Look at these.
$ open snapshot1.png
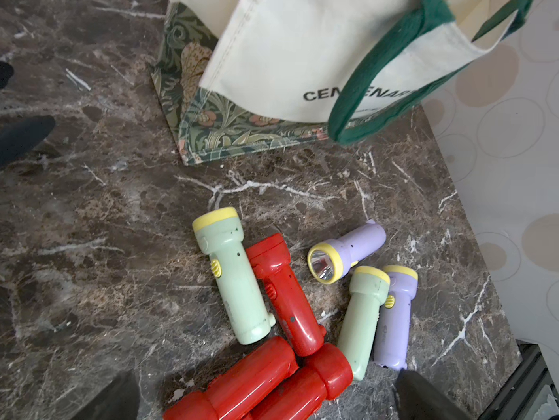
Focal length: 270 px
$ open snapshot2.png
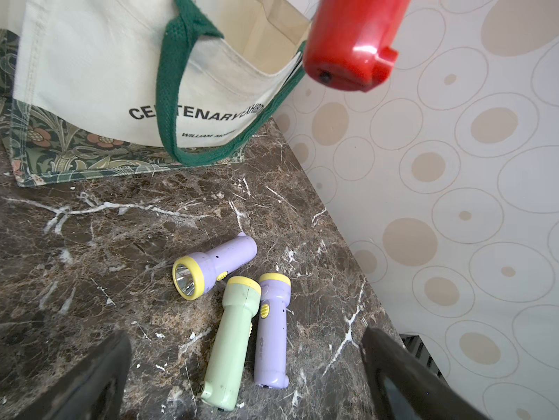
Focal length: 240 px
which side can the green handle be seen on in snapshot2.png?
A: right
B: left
B

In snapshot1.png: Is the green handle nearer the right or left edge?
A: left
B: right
B

